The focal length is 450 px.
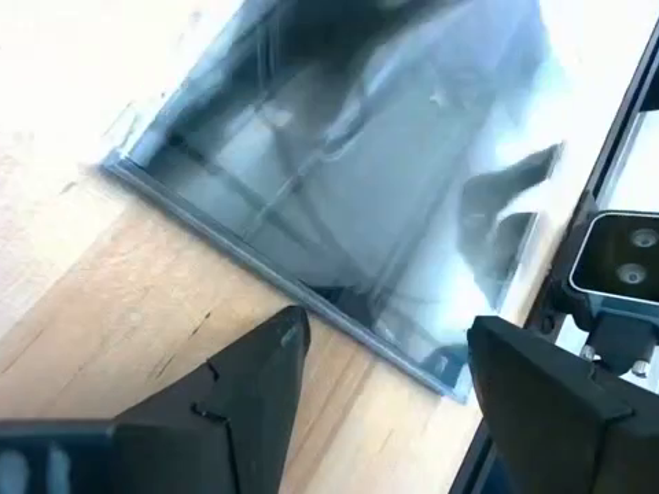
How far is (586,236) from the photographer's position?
0.18 m

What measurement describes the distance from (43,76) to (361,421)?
0.11 meters

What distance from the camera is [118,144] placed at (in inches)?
3.15

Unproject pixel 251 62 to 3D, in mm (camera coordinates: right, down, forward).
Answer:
(-16, -39, 95)

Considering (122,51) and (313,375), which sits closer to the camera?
(122,51)

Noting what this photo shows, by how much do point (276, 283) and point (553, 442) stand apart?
0.204ft

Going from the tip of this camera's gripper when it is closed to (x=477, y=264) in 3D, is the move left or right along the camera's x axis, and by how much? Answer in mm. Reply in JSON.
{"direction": "right", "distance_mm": 36}

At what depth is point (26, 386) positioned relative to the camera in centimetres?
7.4

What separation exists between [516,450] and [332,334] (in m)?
0.05

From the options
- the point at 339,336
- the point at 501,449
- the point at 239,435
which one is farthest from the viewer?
the point at 339,336

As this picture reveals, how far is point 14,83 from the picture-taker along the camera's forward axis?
0.231 ft

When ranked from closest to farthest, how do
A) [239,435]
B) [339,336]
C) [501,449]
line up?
[239,435]
[501,449]
[339,336]

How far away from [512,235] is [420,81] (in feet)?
0.22

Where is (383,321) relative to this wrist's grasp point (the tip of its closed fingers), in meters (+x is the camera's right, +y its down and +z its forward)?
(0.001, 0.001, 0.015)

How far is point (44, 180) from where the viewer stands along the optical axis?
7.4cm

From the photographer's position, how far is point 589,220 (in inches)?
7.41

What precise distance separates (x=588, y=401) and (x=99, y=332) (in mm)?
80

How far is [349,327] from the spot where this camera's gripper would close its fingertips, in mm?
12

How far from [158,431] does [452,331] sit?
11.6cm

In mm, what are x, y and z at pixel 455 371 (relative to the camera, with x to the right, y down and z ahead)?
(42, 41, 145)

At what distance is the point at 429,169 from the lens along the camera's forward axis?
13.0cm

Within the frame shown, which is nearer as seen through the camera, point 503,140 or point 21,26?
point 21,26

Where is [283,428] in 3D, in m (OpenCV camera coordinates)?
(-0.009, 0.035, 0.085)

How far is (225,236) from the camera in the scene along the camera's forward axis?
94 millimetres

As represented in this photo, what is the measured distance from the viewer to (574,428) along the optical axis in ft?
0.20

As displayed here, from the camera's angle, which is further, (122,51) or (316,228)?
(316,228)

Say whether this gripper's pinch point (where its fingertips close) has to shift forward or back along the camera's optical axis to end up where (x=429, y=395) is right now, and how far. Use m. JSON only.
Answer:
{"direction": "forward", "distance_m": 0.030}
